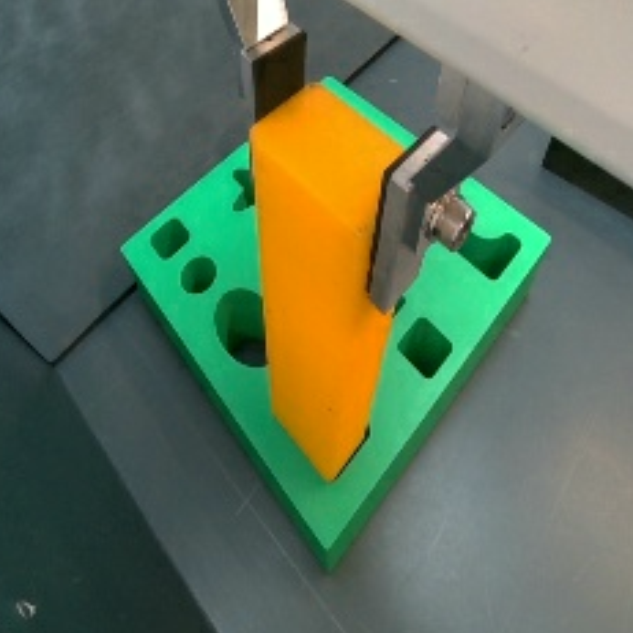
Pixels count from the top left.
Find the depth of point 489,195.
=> The depth is 33.3 cm.
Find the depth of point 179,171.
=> The depth is 38.6 cm.
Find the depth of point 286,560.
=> The depth is 27.3 cm.
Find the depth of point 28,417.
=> The depth is 25.9 cm.
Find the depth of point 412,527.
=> The depth is 27.9 cm.
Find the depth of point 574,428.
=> The depth is 30.3 cm.
